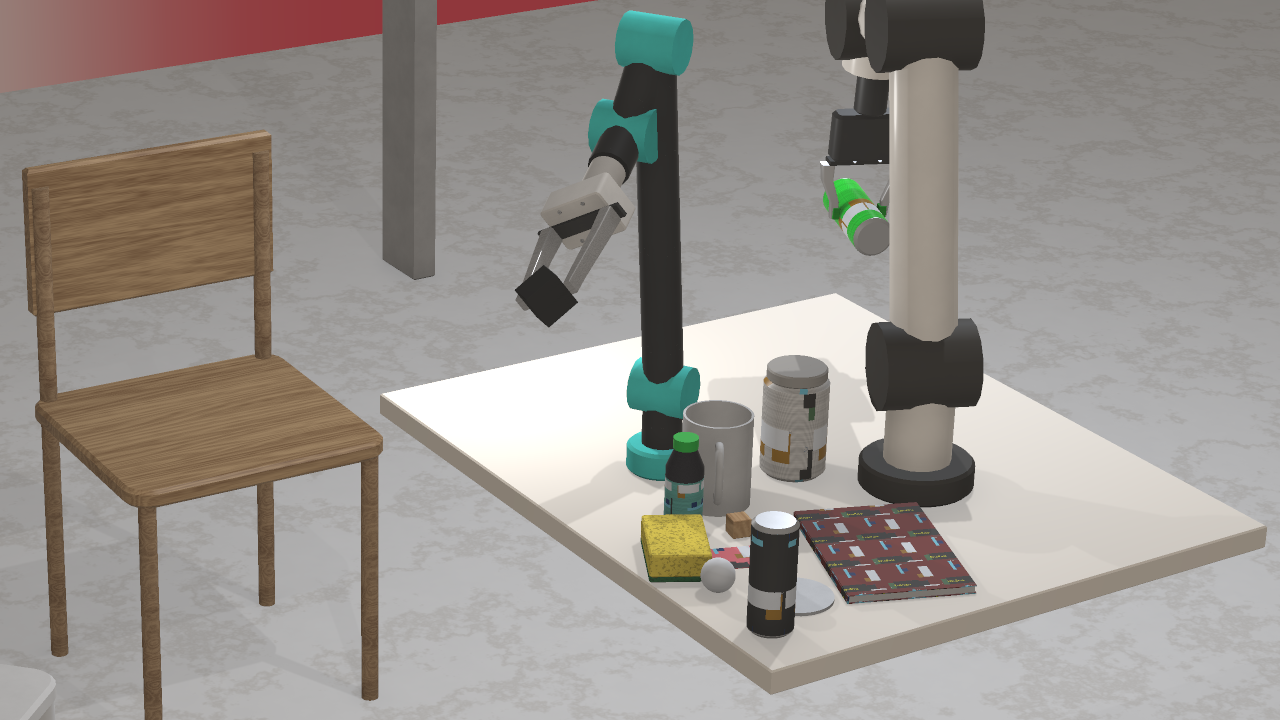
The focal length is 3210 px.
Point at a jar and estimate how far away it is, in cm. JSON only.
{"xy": [794, 418], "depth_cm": 387.0}
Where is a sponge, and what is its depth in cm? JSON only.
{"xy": [674, 547], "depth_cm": 365.5}
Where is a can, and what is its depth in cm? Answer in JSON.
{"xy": [860, 218], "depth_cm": 407.2}
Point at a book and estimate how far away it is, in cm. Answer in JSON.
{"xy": [884, 553], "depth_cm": 371.1}
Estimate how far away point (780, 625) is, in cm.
352.1
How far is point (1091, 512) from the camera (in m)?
3.856
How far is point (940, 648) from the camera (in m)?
5.436
